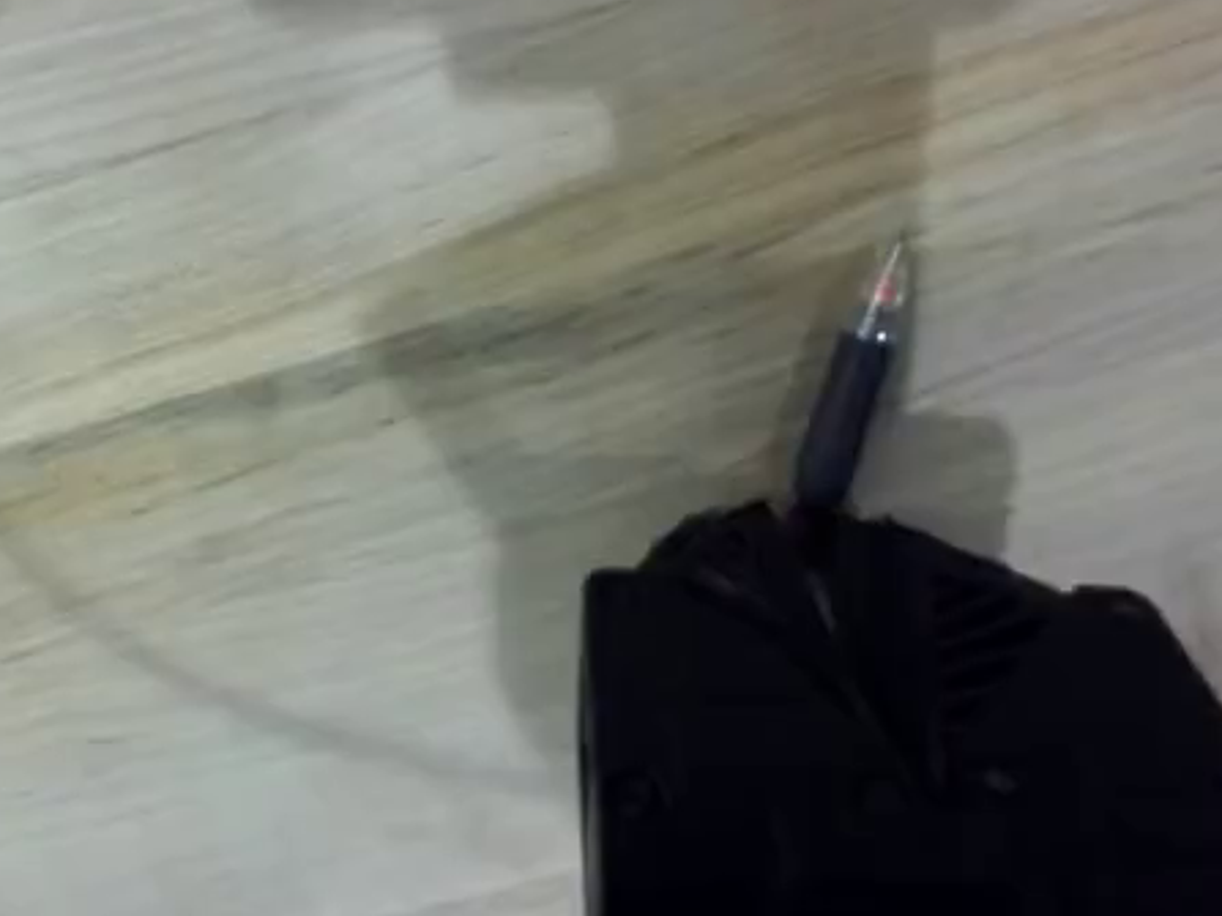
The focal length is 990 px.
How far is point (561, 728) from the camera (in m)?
0.23
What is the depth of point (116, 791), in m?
0.23
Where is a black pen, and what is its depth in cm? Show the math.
Pixel: (857, 375)
Edge pixels: (810, 510), (904, 239)
Span in pixels = sqrt((904 - 810)^2 + (510 - 239)^2) = 287 px
Real span: about 5.6 cm
Distance from the camera = focal length * real span / span in pixels = 990 * 5.6 / 287 = 19.3 cm
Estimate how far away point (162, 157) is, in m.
0.19
